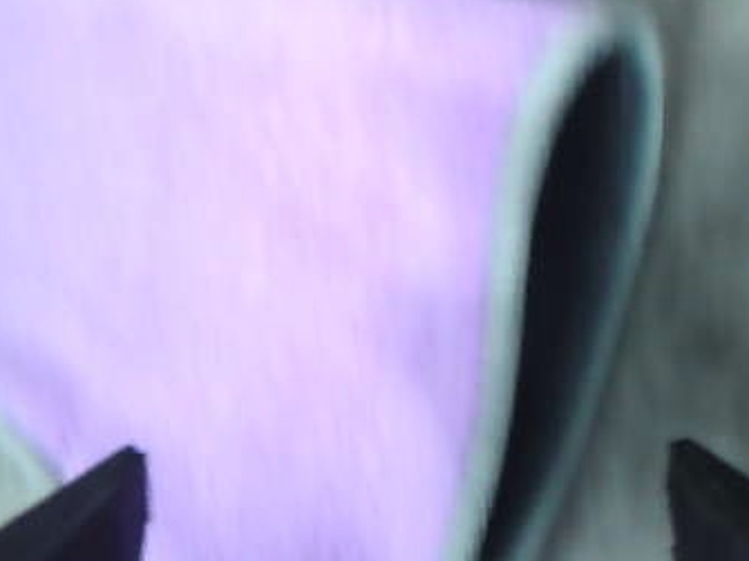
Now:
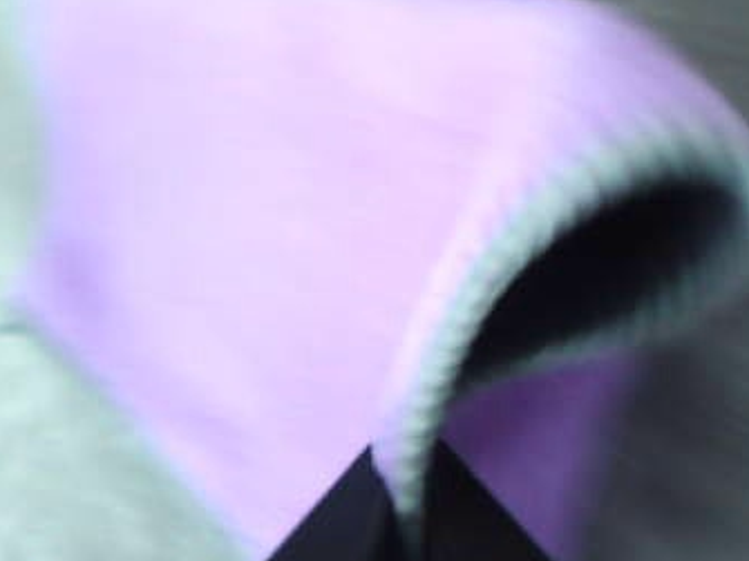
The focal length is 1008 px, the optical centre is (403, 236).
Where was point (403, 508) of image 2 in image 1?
on the gripper
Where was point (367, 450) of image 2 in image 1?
moved
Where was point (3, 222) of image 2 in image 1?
out of view
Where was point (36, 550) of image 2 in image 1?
out of view
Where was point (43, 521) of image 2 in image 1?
out of view
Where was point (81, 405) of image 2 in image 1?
out of view
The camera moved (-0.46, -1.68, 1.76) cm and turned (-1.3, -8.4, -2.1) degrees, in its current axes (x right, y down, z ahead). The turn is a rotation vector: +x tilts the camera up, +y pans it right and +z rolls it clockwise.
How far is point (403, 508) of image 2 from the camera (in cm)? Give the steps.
Same point in image 1: it moves with the camera, so can't triangulate
Depth ≈ 10.7 cm
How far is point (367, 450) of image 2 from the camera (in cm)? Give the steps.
Same point in image 1: it moved, so can't triangulate
Depth ≈ 12.2 cm
